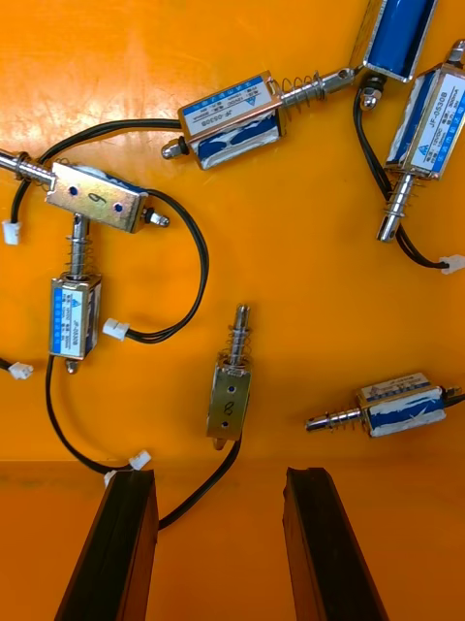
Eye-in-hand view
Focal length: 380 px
point (245, 54)-point (239, 484) closer to camera ... Point (245, 54).
distance camera to point (22, 16) ... 12 centimetres.
proximity winner point (27, 216) vs point (349, 466) ... Point (27, 216).
depth of point (231, 158) ... 12 centimetres.
point (233, 541) z-depth ... 13 centimetres.
point (239, 484) to point (27, 216) straight line ... 13 centimetres.
